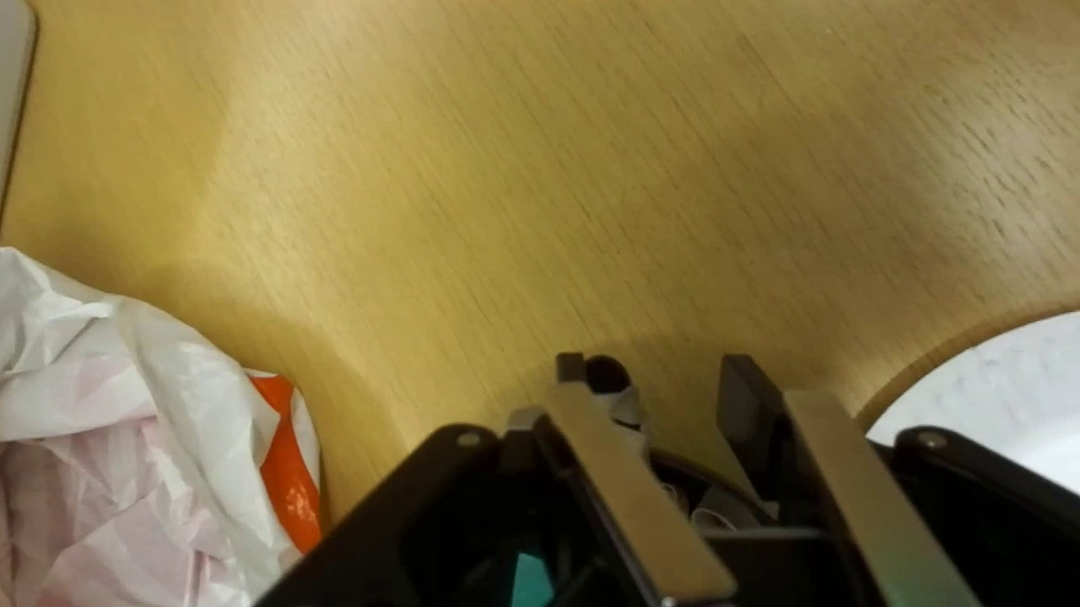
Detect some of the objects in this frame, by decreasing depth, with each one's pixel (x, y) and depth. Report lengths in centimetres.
white plastic bag: [141, 465]; 35.2 cm
white paper plate: [1015, 394]; 21.3 cm

